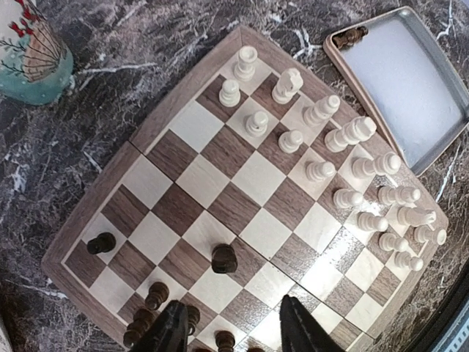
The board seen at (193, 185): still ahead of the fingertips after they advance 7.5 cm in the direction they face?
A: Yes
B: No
A: Yes
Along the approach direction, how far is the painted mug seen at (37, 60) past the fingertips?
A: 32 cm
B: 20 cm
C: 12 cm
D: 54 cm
C: 12 cm
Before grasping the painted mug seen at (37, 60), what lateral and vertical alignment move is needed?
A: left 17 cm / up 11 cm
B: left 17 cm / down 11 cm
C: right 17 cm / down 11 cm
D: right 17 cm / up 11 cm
A: left 17 cm / up 11 cm
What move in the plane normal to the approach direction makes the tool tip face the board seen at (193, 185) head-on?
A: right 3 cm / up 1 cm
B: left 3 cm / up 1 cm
B: left 3 cm / up 1 cm
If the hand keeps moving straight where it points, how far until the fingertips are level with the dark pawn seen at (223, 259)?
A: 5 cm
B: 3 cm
A: 5 cm
